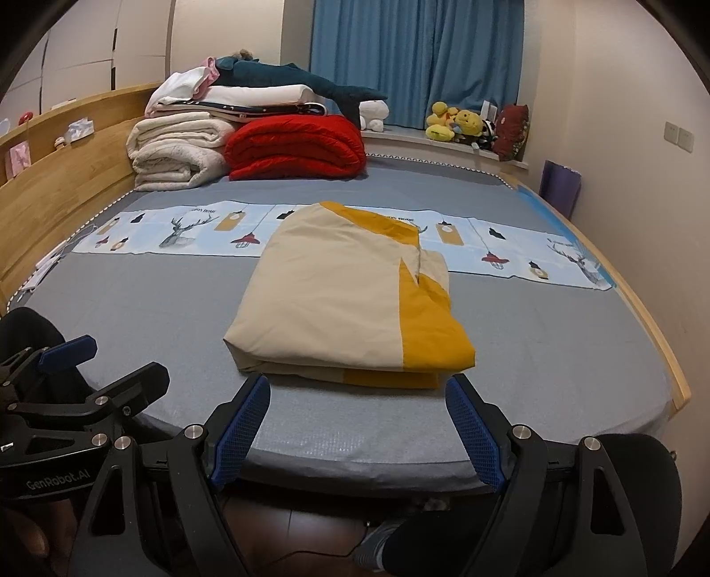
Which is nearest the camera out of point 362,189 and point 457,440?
point 457,440
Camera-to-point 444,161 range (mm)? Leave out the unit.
1350
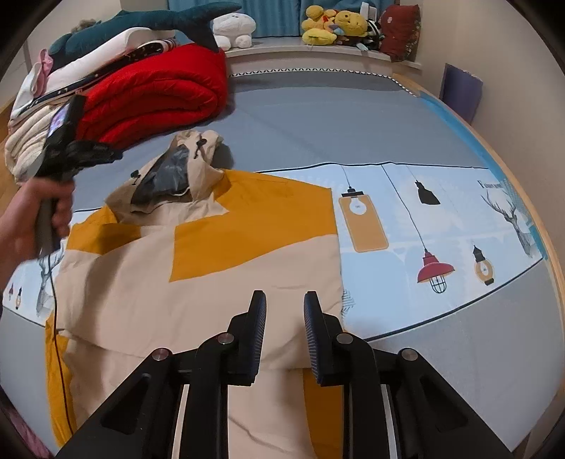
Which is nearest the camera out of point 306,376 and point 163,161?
point 306,376
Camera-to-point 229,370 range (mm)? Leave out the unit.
67
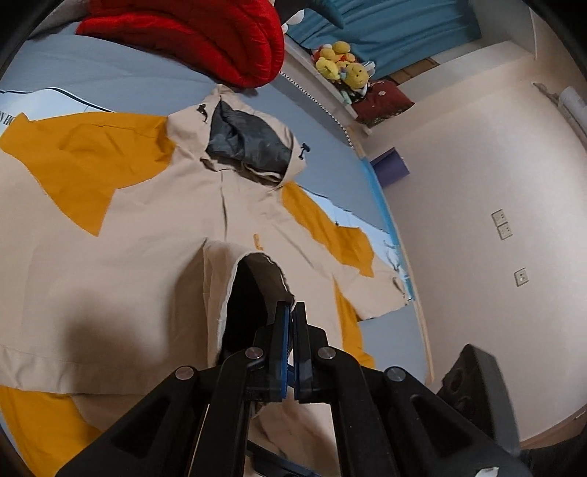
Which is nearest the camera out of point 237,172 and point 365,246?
point 237,172
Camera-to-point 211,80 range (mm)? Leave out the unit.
425
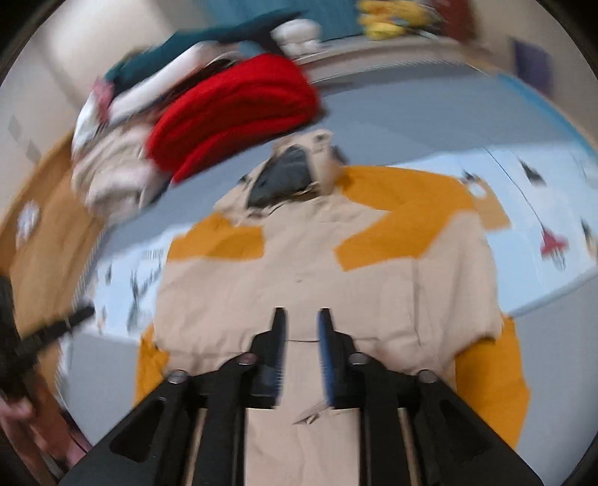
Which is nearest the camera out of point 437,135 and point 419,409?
point 419,409
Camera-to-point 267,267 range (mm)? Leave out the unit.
351
